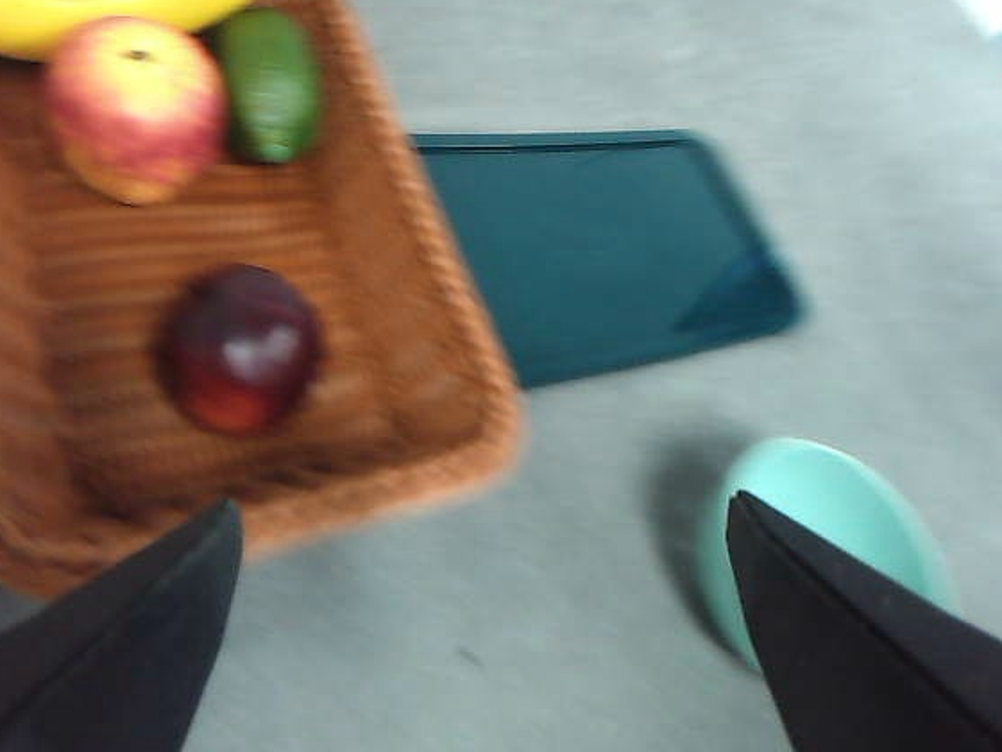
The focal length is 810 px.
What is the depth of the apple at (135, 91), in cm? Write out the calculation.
Real size ~ 7.4 cm
Edge pixels: (135, 18), (135, 203)
Size in pixels = 203 - 18 = 185 px
Depth = focal length * real size / size in pixels = 810 * 7.4 / 185 = 32.4 cm
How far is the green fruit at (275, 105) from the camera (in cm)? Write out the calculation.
Real size ~ 7.5 cm
Edge pixels: (251, 7), (289, 162)
Size in pixels = sqrt((289 - 251)**2 + (162 - 7)**2) = 160 px
Depth = focal length * real size / size in pixels = 810 * 7.5 / 160 = 38.0 cm
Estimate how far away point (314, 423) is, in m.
0.35
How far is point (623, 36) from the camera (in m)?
0.62
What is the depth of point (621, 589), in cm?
38.1
